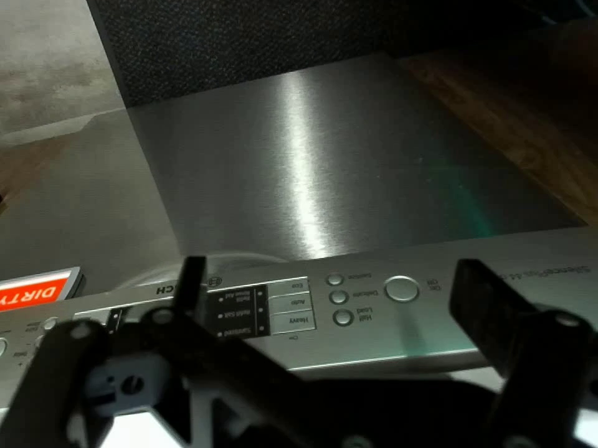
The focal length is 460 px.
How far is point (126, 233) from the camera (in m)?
0.475
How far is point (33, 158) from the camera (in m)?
0.880
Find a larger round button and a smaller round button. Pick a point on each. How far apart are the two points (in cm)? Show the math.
Larger round button: pixel (401, 287), depth ≈ 30.4 cm
Smaller round button: pixel (337, 296), depth ≈ 30.8 cm
Offset in the image plane ≈ 4.2 cm
Depth offset = 30.8 - 30.4 = 0.4 cm
Straight-line distance = sqrt(offset in the image plane^2 + depth offset^2) = sqrt(4.2^2 + 0.4^2) = 4.2 cm
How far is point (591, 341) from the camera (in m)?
0.108
